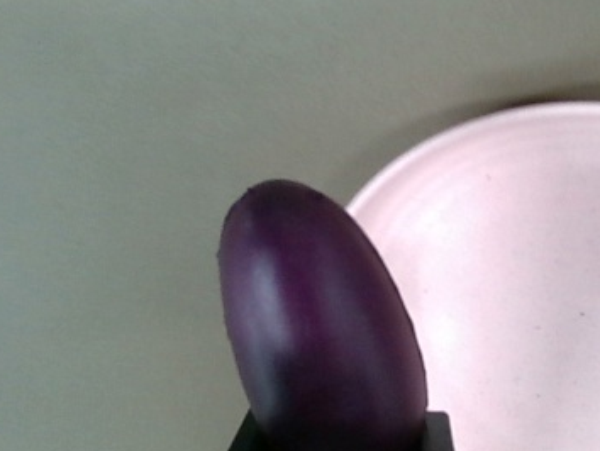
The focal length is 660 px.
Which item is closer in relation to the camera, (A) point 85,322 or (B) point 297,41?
(B) point 297,41

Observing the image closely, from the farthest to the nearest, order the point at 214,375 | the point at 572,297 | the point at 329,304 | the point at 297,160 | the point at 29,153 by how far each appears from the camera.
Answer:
the point at 214,375 > the point at 29,153 > the point at 297,160 > the point at 572,297 > the point at 329,304

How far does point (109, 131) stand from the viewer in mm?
278

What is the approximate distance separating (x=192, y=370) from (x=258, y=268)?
0.210m

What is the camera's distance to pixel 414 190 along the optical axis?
225 mm

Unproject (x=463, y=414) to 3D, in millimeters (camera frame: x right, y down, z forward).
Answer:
(68, 78, 266)

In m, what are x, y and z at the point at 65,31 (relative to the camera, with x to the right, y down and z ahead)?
(-0.089, -0.075, 0.265)

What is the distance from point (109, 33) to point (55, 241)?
108mm

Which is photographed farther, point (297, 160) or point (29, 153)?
point (29, 153)

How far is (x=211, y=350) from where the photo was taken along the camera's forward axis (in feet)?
1.027

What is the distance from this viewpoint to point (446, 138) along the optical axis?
202 mm

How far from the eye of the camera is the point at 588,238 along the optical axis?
8.33 inches

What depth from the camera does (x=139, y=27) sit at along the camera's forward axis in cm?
25.2

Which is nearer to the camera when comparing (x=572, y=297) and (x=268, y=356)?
(x=268, y=356)

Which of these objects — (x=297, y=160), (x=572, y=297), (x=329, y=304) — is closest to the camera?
(x=329, y=304)

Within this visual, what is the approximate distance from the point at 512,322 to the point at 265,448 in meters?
0.129

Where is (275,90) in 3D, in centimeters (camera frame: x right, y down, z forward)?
(-0.8, -4.9, 24.2)

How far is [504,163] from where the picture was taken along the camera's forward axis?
0.209m

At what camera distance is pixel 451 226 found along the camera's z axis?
23.1 cm

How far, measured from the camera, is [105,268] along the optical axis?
0.314m

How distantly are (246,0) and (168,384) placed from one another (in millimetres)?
192

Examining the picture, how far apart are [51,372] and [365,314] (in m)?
0.280

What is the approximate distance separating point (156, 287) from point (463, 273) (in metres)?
0.143
